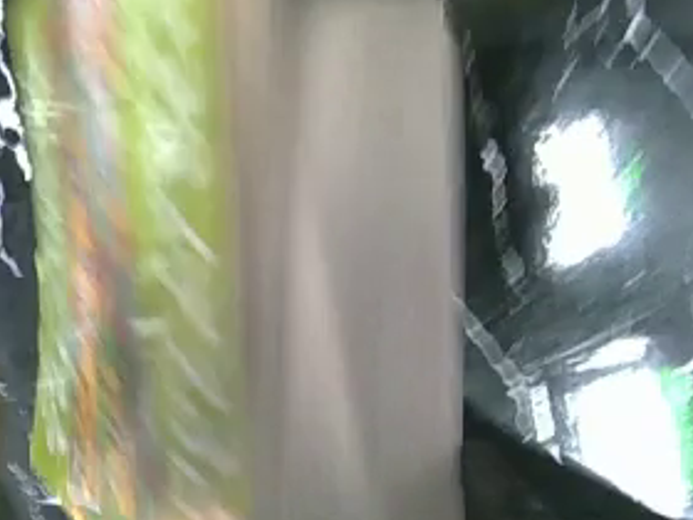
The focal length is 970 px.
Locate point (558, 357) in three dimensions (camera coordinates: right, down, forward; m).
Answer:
(0.059, 0.028, 0.284)

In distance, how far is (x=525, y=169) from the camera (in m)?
0.280

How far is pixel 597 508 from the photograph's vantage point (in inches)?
3.74

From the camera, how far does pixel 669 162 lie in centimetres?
27.4

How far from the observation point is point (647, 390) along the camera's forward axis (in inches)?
11.10

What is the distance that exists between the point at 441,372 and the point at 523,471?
13 millimetres

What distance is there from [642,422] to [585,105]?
3.53 inches

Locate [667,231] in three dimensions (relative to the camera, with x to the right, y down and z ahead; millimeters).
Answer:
(86, -8, 277)

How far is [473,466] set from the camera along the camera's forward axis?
10.9 centimetres

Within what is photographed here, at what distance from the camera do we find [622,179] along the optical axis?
0.277 meters

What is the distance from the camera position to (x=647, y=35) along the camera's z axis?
0.272m

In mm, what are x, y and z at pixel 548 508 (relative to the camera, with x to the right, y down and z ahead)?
(19, 23, 94)

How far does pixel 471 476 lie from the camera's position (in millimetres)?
108

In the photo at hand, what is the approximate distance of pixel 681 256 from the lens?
10.90 inches
